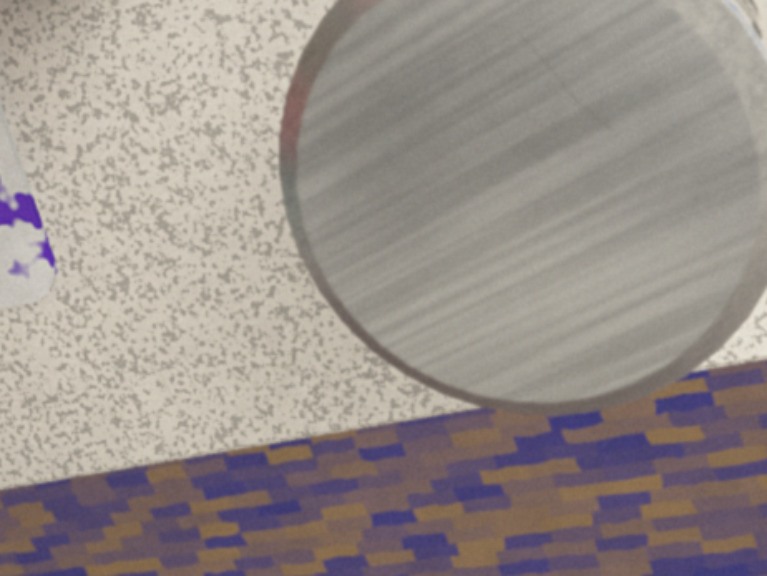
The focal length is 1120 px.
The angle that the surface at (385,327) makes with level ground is 0 deg.
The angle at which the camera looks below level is 62 deg.
